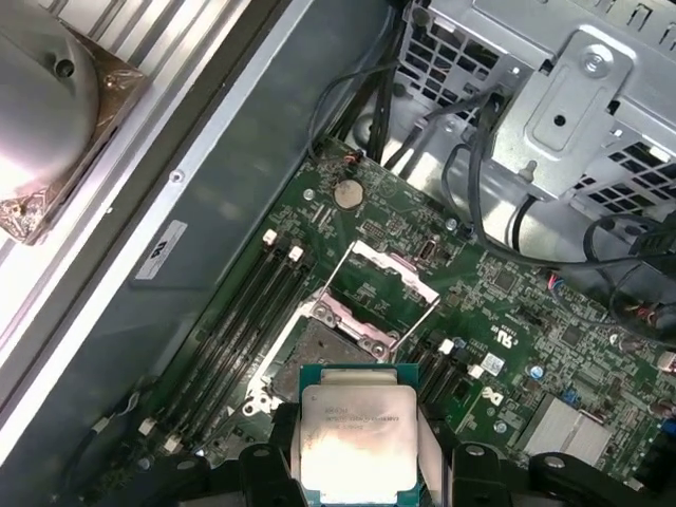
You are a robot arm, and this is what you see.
Relative to the camera, the spot at pixel <61, 481> sits at a depth of 23 centimeters.
Subtracting the depth of the spot at pixel <298, 436> from that of the cpu cover at <402, 273> gives 14 centimeters.
From where the picture was taken, the spot at pixel <238, 125> is about 16 centimeters away.
Looking through the camera, the spot at pixel <426, 184> is about 31 centimeters away.
The spot at pixel <238, 125> lies at a distance from the cpu cover at <402, 273> of about 17 centimeters.
From the spot at pixel <427, 368> to the spot at pixel <316, 283> it is 9 centimeters.
The distance between the camera and the spot at pixel <427, 368> comes out to 28 centimeters.
Along the camera's viewing axis, the spot at pixel <316, 283> is 29 centimeters out.
